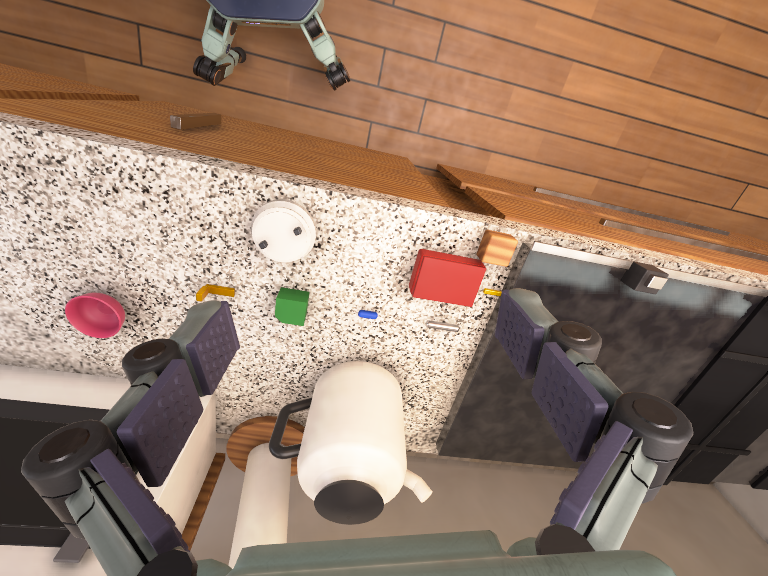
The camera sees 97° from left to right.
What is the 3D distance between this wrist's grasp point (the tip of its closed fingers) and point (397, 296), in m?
0.506

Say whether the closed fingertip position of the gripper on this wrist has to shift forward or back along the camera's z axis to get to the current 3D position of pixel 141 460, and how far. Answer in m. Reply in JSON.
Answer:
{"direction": "back", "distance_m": 0.056}

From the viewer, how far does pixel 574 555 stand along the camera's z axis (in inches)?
1.74

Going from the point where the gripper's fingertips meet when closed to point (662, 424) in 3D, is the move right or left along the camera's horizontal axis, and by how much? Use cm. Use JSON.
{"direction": "right", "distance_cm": 6.9}

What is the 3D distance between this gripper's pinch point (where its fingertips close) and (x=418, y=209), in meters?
0.456

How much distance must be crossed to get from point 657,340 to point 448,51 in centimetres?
113.5

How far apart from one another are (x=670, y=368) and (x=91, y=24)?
1.929 meters

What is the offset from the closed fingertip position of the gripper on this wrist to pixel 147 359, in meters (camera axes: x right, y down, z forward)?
(-0.062, 0.009, -0.040)

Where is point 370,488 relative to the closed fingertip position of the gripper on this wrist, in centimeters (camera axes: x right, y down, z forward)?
(-1.4, 29.1, 37.8)

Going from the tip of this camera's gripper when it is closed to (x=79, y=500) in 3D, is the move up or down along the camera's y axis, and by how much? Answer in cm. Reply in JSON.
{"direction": "down", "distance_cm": 3.2}

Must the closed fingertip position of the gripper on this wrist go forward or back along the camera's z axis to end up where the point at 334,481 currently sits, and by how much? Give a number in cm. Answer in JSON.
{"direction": "forward", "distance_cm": 38.7}

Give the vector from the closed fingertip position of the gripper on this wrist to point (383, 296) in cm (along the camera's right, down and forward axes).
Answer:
(0.5, 0.4, 50.3)

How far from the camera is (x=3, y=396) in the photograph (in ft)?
1.996

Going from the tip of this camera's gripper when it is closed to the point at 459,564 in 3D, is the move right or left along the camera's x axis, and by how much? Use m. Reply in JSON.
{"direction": "right", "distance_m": 0.016}

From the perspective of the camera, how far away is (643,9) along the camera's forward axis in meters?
1.195

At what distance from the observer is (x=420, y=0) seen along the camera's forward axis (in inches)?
45.17

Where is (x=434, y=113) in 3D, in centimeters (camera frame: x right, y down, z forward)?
(19.4, -67.0, 131.1)

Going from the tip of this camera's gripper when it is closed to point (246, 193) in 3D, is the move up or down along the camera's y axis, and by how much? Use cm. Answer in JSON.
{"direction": "up", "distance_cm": 16.1}

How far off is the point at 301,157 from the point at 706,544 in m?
3.139

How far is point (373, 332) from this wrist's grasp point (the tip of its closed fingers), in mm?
547
